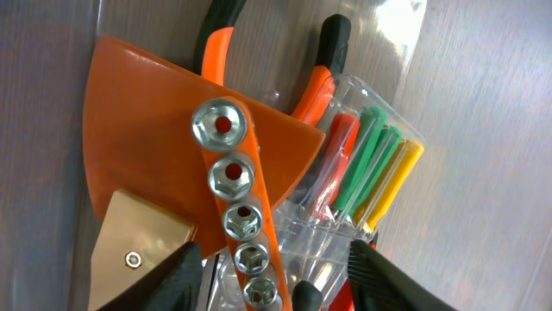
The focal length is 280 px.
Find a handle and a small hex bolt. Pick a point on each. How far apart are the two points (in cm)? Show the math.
Handle: pixel (208, 61), depth ≈ 11.3 cm
Small hex bolt: pixel (133, 259), depth ≈ 10.9 cm
Offset across the image ≈ 8.4 cm
Depth offset = 11.3 - 10.9 = 0.4 cm
Total distance = sqrt(offset across the image^2 + depth offset^2) = sqrt(8.4^2 + 0.4^2) = 8.4 cm
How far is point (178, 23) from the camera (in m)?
0.123
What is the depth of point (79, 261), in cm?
13.3
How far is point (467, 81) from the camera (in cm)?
18.2
